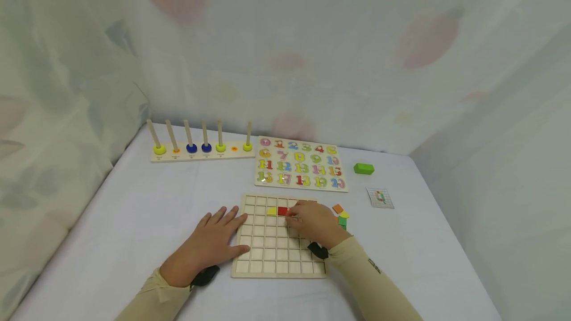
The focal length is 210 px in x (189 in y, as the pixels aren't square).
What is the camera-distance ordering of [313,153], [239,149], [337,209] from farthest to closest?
[313,153] > [239,149] > [337,209]

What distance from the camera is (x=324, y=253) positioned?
18.77 inches

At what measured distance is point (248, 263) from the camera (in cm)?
47.3

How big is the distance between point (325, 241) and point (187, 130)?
46.7cm

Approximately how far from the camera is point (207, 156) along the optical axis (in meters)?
0.643

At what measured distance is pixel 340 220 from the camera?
60.4cm

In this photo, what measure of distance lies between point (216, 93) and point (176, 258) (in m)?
0.511

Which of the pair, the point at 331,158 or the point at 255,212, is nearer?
the point at 255,212

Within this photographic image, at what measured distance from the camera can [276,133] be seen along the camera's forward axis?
0.791m

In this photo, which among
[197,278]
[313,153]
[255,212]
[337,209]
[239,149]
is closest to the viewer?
[197,278]

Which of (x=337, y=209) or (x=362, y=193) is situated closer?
(x=337, y=209)

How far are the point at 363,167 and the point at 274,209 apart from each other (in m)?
0.372

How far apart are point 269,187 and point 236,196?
0.333 feet

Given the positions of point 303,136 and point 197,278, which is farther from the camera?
point 303,136

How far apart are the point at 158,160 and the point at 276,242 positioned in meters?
0.423

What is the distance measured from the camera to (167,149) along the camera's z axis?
0.631 metres

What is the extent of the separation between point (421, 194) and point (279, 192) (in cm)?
51.0

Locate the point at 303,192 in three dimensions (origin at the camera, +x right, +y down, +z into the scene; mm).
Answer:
(37, 109, 642)

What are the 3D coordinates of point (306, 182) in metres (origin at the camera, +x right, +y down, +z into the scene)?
(0.048, 0.077, 0.666)

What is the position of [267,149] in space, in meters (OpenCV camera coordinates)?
(-0.082, -0.041, 0.716)

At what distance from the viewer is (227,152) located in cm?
67.0

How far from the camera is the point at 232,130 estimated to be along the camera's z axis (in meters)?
0.792

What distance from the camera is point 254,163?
66.8cm
